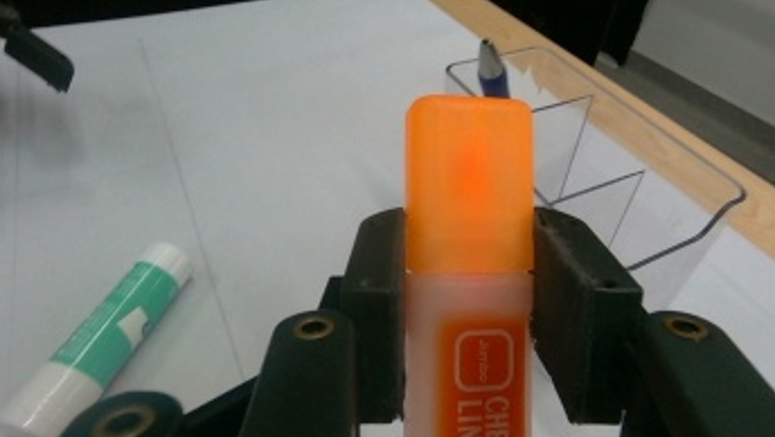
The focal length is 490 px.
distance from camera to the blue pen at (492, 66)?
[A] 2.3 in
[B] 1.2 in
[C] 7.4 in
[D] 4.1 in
C

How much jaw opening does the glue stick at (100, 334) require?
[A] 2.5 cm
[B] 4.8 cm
A

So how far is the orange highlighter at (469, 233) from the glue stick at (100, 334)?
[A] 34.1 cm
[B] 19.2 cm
B

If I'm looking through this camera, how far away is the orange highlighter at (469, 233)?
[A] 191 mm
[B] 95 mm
B

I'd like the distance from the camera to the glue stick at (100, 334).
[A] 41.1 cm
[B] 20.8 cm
B

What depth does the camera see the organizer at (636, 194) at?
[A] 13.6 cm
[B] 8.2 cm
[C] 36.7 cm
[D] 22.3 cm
D

